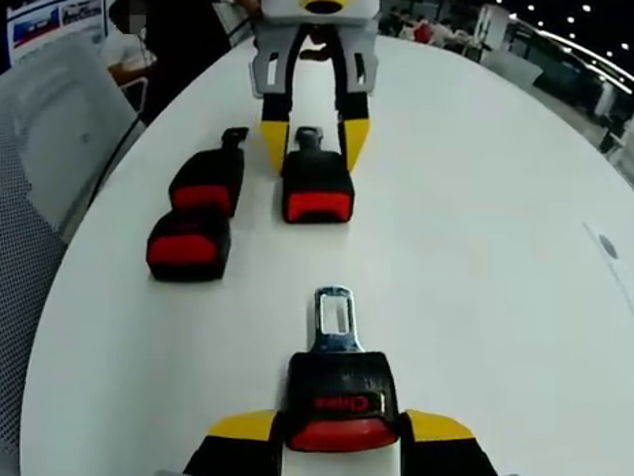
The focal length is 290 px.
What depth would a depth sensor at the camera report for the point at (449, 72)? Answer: The camera is 721 millimetres from the point at (449, 72).
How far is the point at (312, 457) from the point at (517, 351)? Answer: 150 millimetres or so.
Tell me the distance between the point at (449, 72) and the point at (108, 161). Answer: approx 890 millimetres
